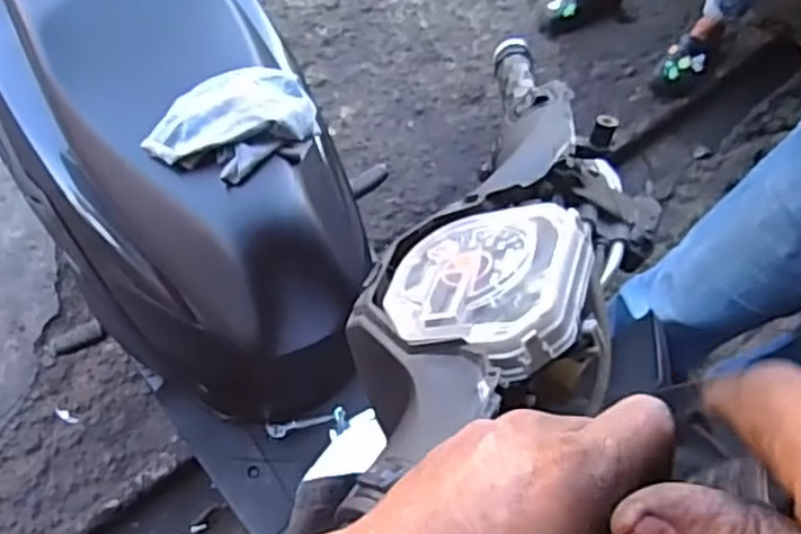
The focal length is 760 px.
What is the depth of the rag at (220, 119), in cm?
84.1
